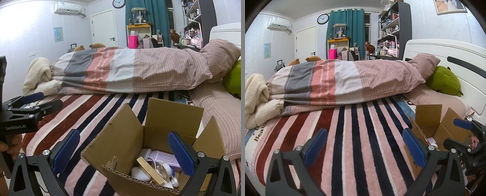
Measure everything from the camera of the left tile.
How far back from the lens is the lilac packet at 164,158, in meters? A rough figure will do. 0.22 meters
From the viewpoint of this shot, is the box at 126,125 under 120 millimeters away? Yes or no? no
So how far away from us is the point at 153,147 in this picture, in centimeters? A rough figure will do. 25 centimeters
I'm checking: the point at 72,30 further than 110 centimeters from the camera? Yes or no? yes
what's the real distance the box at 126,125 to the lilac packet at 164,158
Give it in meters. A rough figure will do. 0.14 meters
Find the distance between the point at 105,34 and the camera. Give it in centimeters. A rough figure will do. 290 centimeters
